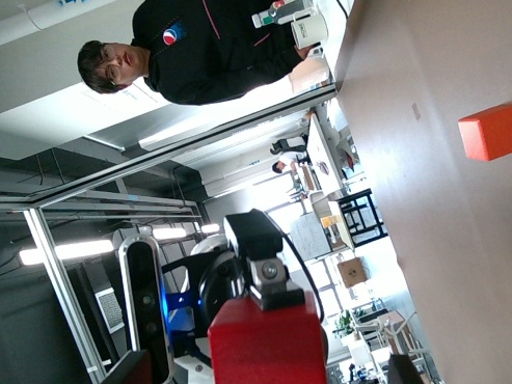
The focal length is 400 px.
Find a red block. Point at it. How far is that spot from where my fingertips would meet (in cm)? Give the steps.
Where the fingertips would meet: pixel (273, 362), depth ≈ 16.4 cm
Red block: pixel (491, 132), depth ≈ 43.6 cm
Forward = object depth − fingertip depth = 43.6 − 16.4 = 27.2 cm
Right of the fingertips ≈ 22.0 cm
Down from the fingertips ≈ -15.2 cm
Straight-line distance = √(forward² + right² + down²) = √(27.2² + 22.0² + (-15.2)²) = 38.1 cm
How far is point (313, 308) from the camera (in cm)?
17.5
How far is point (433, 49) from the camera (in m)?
0.59
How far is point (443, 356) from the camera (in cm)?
126.7
